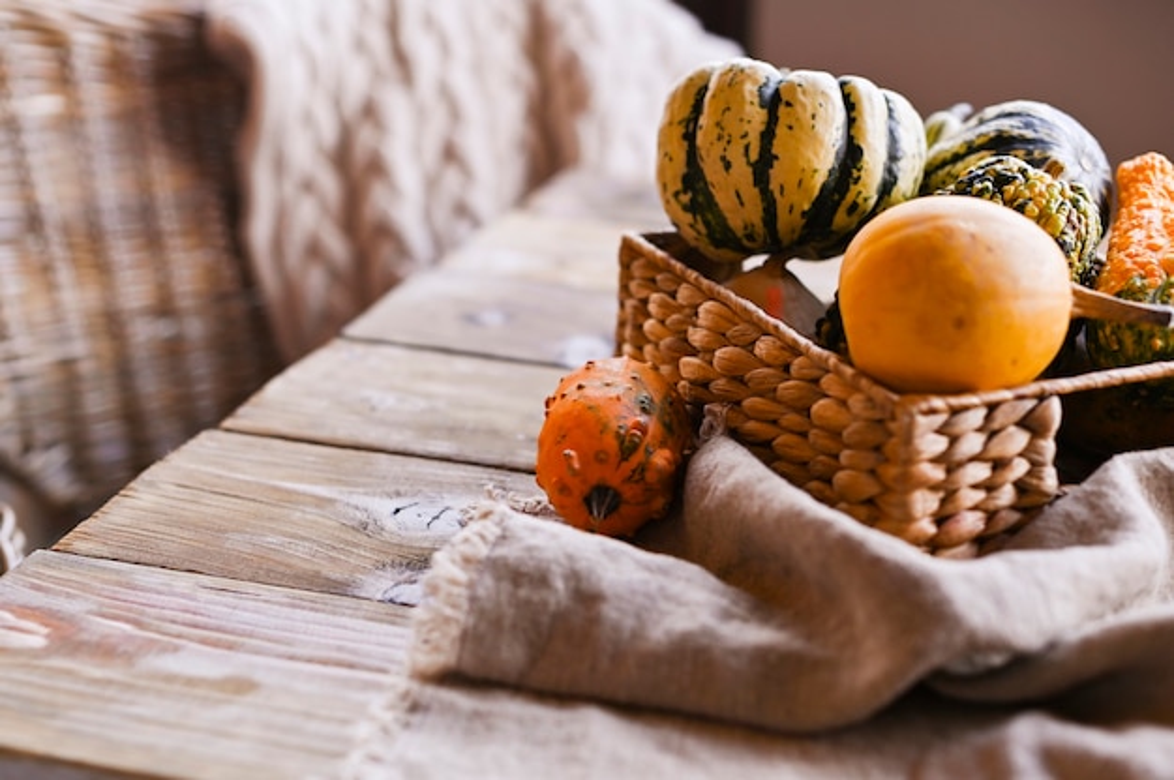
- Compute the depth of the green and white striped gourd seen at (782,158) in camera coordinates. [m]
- approximately 0.815 m
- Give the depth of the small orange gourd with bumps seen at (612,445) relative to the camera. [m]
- approximately 0.766 m
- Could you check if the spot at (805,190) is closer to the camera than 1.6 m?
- yes
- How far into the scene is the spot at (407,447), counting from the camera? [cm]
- approximately 90.4 cm
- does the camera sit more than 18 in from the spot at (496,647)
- yes
